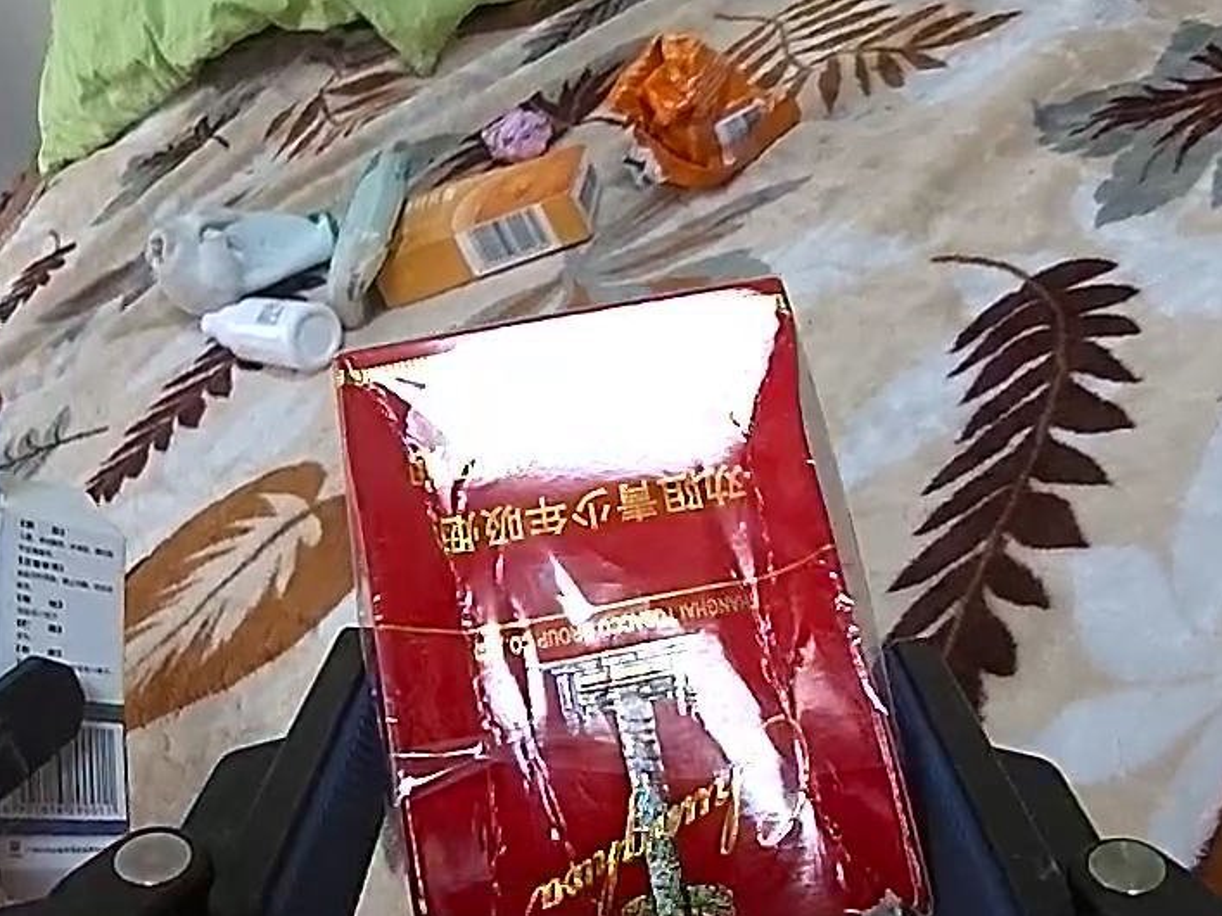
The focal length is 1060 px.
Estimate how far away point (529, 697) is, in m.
0.105
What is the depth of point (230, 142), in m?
0.724
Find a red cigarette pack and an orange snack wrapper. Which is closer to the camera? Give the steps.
Red cigarette pack: at (645, 768), depth: about 10.2 cm
Orange snack wrapper: at (702, 120), depth: about 41.8 cm
Compare the depths: 10.2 < 41.8
Closer: red cigarette pack
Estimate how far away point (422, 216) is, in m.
0.476
